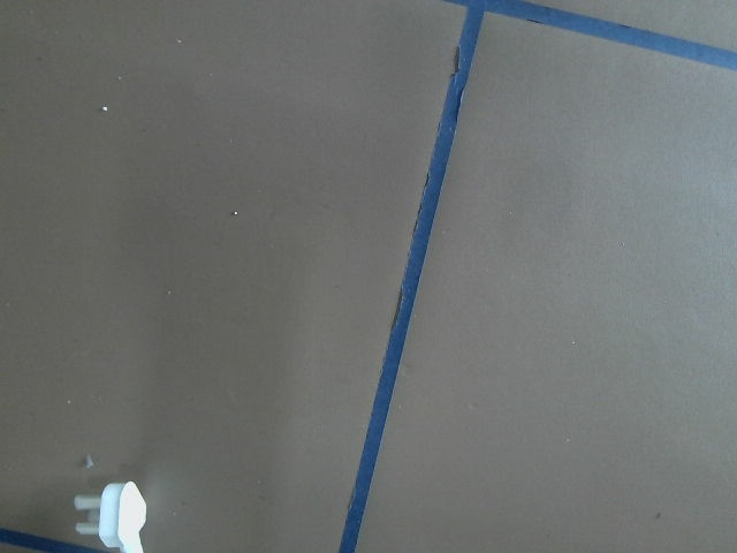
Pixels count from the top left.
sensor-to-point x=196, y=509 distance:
351 mm.
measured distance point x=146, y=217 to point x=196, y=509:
194 mm.
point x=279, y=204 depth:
329 mm.
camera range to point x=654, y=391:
341 mm.
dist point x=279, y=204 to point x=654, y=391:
266 mm.
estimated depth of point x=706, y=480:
347 mm.
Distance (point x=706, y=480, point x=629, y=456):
54 mm.
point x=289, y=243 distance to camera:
332 mm.
